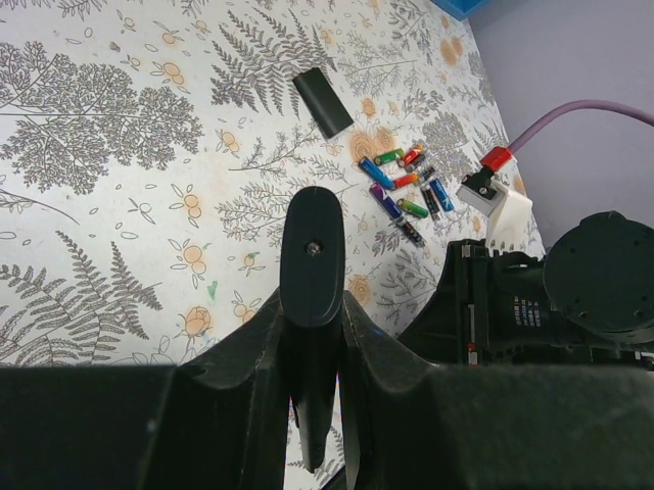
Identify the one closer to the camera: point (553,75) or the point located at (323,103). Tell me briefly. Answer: The point located at (323,103) is closest.
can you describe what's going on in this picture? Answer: a black gripper is pointed down at a pale surface printed with ferns and leaves. a flat black rectangle and a bunch of small colorful battery-like cylinders are lying on it. there's black equipment with a purplish cable on the right and a bit of something blue at the top edge.
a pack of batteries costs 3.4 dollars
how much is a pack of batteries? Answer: a pack of batteries costs 3.4 dollars.
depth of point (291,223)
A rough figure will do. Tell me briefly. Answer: I'd estimate 9 centimetres.
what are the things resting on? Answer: a pale surface with a fern and leaf print
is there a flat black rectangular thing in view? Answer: yes, there's a flat black rectangle lying there.
